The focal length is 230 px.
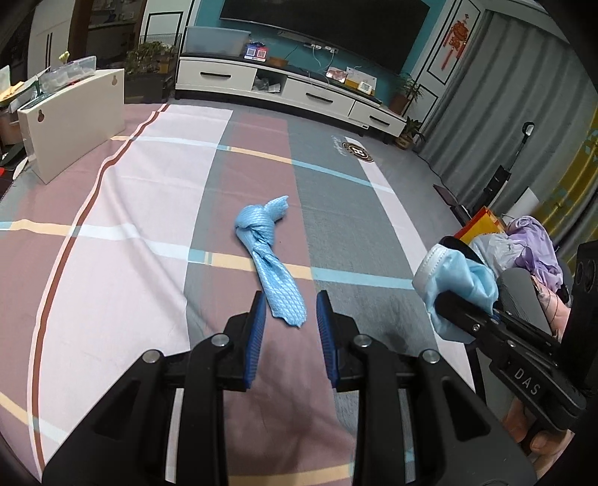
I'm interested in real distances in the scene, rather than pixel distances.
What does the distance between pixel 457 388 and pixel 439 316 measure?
10.4 centimetres

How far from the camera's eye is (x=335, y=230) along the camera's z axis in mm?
285

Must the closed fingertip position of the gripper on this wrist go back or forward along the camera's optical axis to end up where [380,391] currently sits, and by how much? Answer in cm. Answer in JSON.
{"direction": "back", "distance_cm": 7.7}

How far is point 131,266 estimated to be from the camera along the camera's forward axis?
173 mm

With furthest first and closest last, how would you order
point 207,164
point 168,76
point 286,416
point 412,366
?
1. point 168,76
2. point 207,164
3. point 286,416
4. point 412,366

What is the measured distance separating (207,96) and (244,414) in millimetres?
1931

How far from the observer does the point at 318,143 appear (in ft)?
1.465

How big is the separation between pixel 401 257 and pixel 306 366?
0.209 meters

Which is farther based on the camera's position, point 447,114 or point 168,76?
point 447,114

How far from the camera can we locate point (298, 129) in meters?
0.463

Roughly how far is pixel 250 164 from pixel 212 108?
232 millimetres

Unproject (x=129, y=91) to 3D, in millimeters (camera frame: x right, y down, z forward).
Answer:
(-1131, -1047, 1060)

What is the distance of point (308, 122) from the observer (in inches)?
66.48

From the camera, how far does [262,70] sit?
1.381 meters

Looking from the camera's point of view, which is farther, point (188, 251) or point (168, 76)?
point (168, 76)

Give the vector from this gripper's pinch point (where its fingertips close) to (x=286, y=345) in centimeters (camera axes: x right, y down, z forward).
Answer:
(-0.2, 5.2, 4.6)

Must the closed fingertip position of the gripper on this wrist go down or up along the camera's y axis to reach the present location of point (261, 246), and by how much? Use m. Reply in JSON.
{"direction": "up", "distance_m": 0.029}

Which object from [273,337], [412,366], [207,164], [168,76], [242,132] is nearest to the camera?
[412,366]

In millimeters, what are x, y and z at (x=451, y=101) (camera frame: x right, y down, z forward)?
(1807, -1540, 1720)

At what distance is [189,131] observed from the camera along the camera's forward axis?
34.0 centimetres

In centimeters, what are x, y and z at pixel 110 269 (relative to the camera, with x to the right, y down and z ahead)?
(-16.4, 2.7, 16.2)

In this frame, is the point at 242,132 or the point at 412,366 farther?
the point at 242,132

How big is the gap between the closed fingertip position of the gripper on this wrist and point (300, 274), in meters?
0.098

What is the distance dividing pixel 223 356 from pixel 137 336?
0.403ft

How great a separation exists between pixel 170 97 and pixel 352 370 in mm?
2026

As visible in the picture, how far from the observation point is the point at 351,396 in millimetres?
158

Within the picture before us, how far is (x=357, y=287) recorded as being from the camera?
23.8cm
